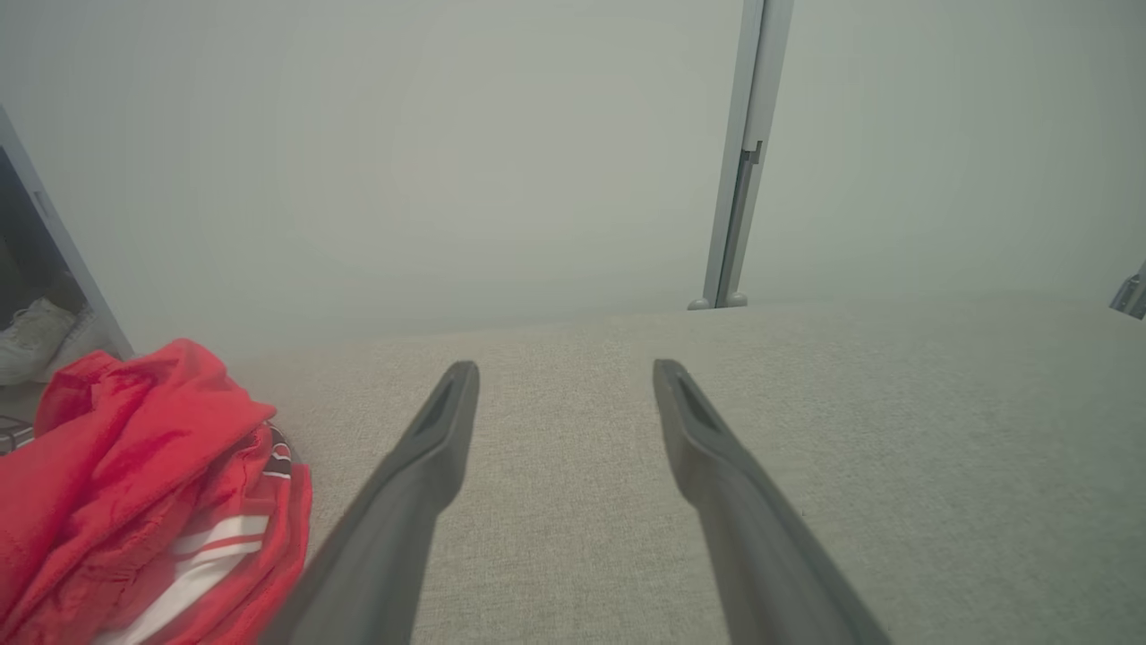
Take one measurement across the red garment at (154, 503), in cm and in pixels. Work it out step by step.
Physical span ≈ 12.8 cm
Endpoints: (154, 354), (154, 604)
Span in the image = 604 − 354 = 250 px
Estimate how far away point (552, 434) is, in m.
0.317
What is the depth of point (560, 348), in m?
0.425
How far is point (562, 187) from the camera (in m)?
0.669
